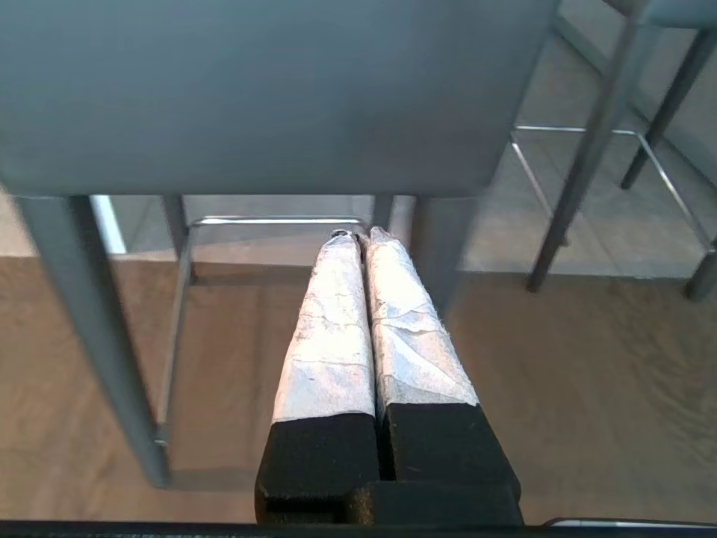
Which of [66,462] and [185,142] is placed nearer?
[185,142]

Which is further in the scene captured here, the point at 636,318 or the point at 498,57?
the point at 636,318

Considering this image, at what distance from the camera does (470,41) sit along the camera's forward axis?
0.29m

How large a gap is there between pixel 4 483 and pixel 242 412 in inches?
14.03

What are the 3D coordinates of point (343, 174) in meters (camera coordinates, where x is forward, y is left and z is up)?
(0.349, 0.011, 0.067)

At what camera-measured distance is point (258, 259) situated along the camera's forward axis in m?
1.03

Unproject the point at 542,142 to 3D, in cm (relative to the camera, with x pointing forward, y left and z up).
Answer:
(150.4, -54.5, 37.7)

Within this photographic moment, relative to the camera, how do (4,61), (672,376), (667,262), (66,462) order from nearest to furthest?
1. (4,61)
2. (66,462)
3. (672,376)
4. (667,262)

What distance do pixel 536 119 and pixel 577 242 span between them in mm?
613

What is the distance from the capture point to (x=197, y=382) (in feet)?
2.65

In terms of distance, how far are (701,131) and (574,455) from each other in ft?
3.46

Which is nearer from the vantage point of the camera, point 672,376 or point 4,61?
point 4,61

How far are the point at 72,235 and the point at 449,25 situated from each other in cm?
31.1

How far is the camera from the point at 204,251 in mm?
1039

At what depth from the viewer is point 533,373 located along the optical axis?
895 mm

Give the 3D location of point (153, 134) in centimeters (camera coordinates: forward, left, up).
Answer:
(30.8, 13.4, 8.8)

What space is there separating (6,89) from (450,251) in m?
0.33

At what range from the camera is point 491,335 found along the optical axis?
949mm

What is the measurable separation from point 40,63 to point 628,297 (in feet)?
3.59

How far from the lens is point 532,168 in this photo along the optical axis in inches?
54.83

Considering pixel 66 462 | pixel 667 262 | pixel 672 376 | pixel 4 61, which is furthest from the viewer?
pixel 667 262

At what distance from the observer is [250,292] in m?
0.97

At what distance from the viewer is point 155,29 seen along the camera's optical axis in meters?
0.26
